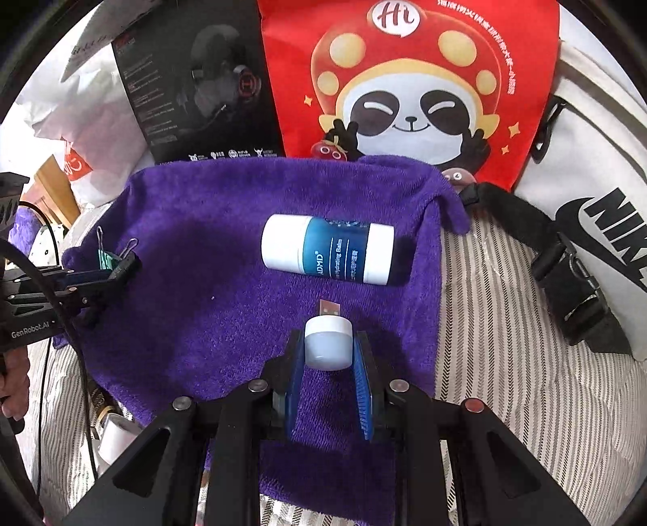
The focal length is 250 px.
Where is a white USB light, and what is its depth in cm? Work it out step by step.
Location: (328, 342)
Endpoints: (304, 336), (353, 336)
Size in the image = 353 - 304 = 49 px
Physical size ~ 2.3 cm
Depth = focal length * physical size / size in the image = 250 * 2.3 / 49 = 11.7 cm
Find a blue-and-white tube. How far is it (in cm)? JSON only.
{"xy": [328, 254], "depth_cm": 13.3}
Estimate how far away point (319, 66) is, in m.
0.138
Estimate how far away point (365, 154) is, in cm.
18.9
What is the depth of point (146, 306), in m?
0.156
